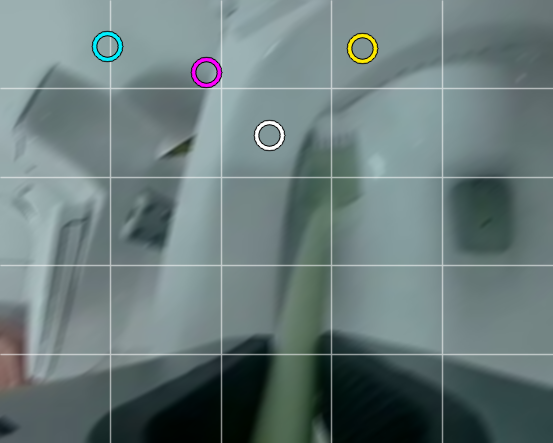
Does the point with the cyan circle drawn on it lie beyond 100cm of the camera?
No.
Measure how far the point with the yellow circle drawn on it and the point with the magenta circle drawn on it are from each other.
66.9cm.
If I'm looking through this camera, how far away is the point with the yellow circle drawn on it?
20.7cm.
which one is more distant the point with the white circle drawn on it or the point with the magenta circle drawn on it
The point with the magenta circle drawn on it.
